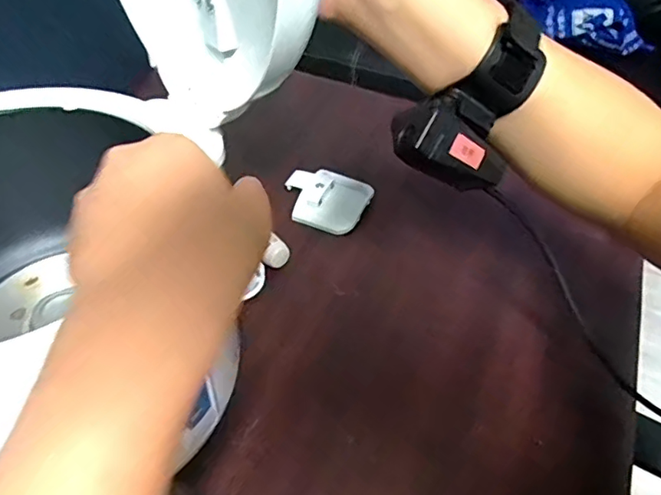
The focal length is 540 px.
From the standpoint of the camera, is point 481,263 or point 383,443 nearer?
point 383,443

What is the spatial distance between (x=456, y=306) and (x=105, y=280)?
1.068 feet

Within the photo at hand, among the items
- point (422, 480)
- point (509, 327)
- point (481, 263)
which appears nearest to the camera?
point (422, 480)

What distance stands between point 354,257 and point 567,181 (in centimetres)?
19.6

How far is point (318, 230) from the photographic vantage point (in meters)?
0.49

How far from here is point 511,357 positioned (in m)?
0.42

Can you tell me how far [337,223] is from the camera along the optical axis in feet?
1.63

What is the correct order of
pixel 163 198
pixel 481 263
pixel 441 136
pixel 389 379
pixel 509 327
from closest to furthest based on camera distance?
pixel 163 198 < pixel 441 136 < pixel 389 379 < pixel 509 327 < pixel 481 263

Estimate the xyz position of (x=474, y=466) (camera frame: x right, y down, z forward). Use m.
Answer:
(0.093, 0.142, 0.353)

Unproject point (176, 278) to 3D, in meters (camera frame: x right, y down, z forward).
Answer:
(-0.051, 0.010, 0.179)

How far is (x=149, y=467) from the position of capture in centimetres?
14.6

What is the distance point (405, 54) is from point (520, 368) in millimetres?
253

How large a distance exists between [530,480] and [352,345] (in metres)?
0.15

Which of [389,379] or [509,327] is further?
[509,327]

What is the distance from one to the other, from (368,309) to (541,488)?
17.3 centimetres

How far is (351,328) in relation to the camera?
0.42 meters

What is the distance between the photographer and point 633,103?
1.063ft

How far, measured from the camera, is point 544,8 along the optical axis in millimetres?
1533

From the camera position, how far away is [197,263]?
0.18 m

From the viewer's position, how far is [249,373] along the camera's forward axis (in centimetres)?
39.4

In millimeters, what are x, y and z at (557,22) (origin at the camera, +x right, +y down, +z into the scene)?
(609, -605, 1461)

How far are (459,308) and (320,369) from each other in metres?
0.13
